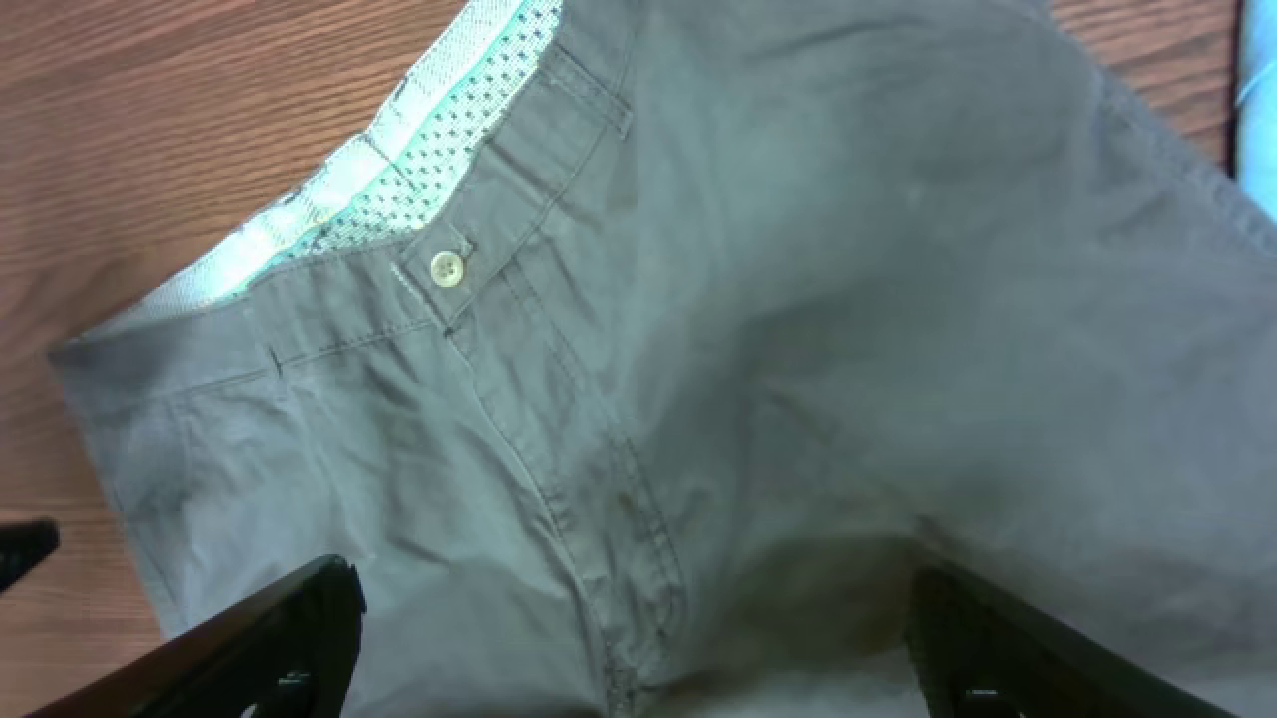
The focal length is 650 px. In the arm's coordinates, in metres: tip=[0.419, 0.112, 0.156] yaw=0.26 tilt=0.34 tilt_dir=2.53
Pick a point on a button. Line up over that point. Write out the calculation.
Button: pixel (445, 266)
Spot straight below the gripper: (729, 378)
Error right in the picture ≈ -0.120 m
Error up in the picture ≈ 0.041 m
Picture right, in the arm's axes = (cos(yaw), sin(yaw)) = (cos(0.26), sin(0.26)) = (0.966, 0.257)
Picture up, in the arm's axes = (-sin(yaw), cos(yaw)) = (-0.257, 0.966)
Move = error right · picture right + error up · picture up = -0.120 · (0.966, 0.257) + 0.041 · (-0.257, 0.966) = (-0.126, 0.009) m
Target = tip + move = (0.419, 0.112) + (-0.126, 0.009) = (0.293, 0.121) m
Length of the move = √((-0.126)² + 0.009²) = 0.126 m
Already lined up (within 0.02 m)? 0.126 ≥ 0.02, so no
